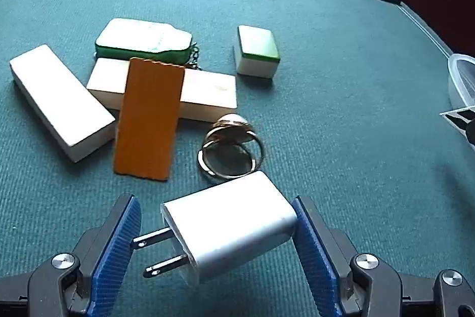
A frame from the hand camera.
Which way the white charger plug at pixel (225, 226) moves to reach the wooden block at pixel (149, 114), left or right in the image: left.
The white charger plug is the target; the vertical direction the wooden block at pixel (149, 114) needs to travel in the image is down.
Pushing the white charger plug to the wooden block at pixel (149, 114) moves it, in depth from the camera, farther
